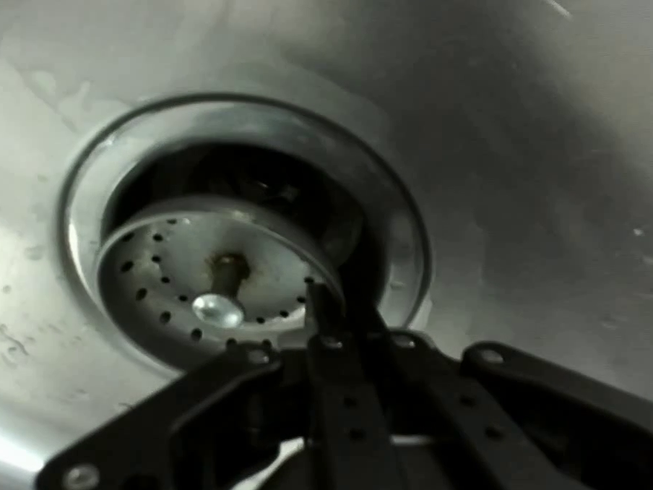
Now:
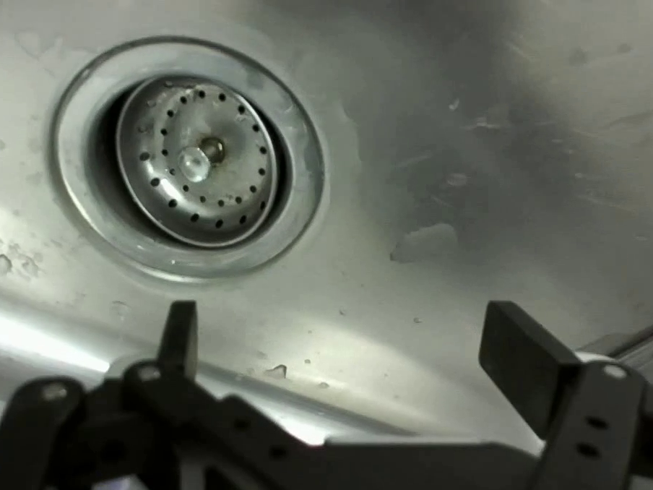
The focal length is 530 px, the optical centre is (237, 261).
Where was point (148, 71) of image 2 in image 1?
[203, 136]
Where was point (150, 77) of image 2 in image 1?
[203, 145]
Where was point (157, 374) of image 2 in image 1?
on the gripper
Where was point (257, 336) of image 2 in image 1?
hidden
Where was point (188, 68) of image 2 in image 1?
[259, 138]
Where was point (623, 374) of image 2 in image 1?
on the gripper
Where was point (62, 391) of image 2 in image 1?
on the gripper
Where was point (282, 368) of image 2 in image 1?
out of view
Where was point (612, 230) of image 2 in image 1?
out of view
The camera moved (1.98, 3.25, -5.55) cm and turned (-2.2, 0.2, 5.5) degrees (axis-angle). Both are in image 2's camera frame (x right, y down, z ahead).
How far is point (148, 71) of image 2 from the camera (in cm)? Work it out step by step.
Match in image 1: (203, 136)
Lens distortion: small
With the camera's turn undone = (203, 136) rotated by (2.2, -0.2, -5.5) degrees = (188, 118)
Parallax in y = 118 − 71 = 47 px
Pixels from centre = 118 − 261 = -143 px
Depth = (focal length × move down − pixels from centre × move ahead) / parallax = (530 × 3.25 − (-143) × (-5.55)) / 47 = (1722.5 − 793.65) / 47 = 928.85 / 47 = 19.8 cm
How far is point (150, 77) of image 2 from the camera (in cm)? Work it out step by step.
Match in image 1: (203, 145)
Lens distortion: small
With the camera's turn undone = (203, 145) rotated by (2.2, -0.2, -5.5) degrees = (189, 127)
Parallax in y = 127 − 77 = 50 px
Pixels from centre = 127 − 261 = -134 px
Depth = (focal length × move down − pixels from centre × move ahead) / parallax = (530 × 3.25 − (-134) × (-5.55)) / 50 = (1722.5 − 743.7) / 50 = 978.8 / 50 = 19.6 cm
